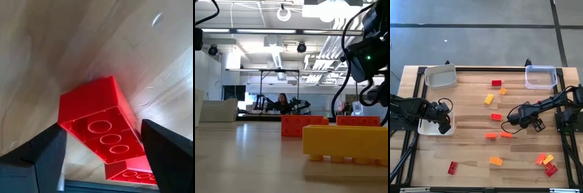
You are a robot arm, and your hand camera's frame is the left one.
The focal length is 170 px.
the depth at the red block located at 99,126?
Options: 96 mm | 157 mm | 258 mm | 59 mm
96 mm
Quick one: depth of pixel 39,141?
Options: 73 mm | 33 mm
73 mm
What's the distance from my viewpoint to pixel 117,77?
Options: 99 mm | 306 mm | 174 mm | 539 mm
99 mm
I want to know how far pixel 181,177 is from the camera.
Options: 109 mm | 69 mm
69 mm
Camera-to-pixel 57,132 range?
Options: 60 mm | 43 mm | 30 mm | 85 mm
85 mm
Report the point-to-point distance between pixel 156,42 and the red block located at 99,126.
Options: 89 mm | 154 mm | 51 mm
51 mm
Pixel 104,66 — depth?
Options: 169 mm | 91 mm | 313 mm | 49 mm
91 mm
